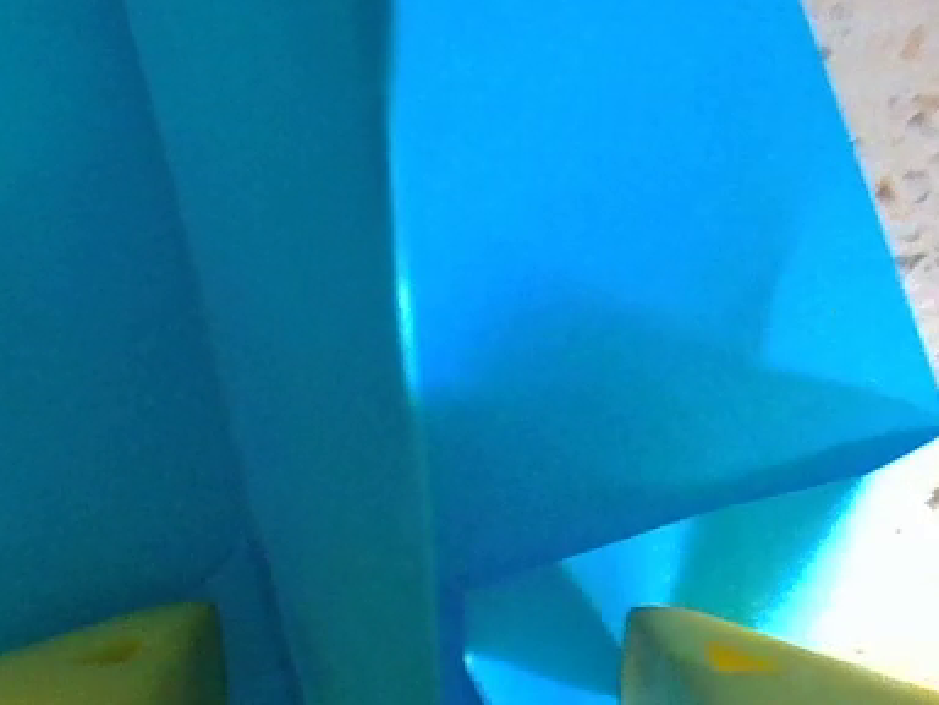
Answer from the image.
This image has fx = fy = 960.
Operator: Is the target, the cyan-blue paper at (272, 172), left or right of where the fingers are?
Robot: left
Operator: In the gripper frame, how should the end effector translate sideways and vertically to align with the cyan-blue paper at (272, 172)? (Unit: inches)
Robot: 0.6 inches to the left, then 1.7 inches up
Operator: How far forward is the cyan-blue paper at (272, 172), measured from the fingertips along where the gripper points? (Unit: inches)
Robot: 0.7 inches
